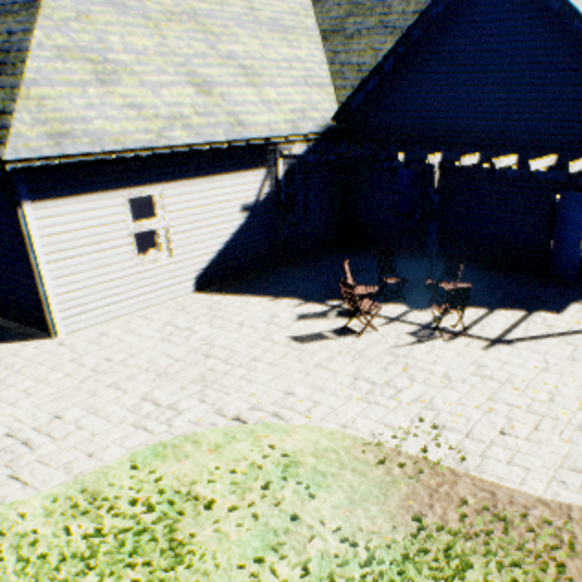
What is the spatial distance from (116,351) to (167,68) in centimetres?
774

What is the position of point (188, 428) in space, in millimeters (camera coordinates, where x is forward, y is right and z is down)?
(8976, -1502, 2111)

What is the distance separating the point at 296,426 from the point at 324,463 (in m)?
1.11

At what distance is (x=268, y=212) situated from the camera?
56.3ft

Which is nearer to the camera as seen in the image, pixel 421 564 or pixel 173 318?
pixel 421 564

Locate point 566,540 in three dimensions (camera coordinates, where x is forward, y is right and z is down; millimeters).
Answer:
(5826, 3063, 2772)

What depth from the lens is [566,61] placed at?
46.9ft

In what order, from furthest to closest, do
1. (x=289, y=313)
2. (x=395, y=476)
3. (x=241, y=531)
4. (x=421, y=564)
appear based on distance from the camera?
(x=289, y=313) > (x=395, y=476) > (x=241, y=531) > (x=421, y=564)

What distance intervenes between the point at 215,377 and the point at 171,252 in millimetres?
5040

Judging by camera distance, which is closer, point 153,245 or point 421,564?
point 421,564

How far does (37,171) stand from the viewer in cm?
1240

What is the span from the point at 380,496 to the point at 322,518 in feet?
2.66

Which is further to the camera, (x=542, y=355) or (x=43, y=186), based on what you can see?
(x=43, y=186)

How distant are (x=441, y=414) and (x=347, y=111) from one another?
1190 cm

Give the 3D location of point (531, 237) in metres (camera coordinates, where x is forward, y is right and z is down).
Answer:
(15.78, 6.65, -1.45)

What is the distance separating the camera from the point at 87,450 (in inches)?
339

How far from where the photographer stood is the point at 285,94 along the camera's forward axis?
18382 millimetres

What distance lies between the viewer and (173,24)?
17849mm

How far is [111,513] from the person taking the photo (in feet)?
23.6

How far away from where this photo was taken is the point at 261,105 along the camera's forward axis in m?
17.3

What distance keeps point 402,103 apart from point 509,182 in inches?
153

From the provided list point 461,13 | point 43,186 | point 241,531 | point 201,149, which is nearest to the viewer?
point 241,531

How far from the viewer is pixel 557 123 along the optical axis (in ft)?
48.3
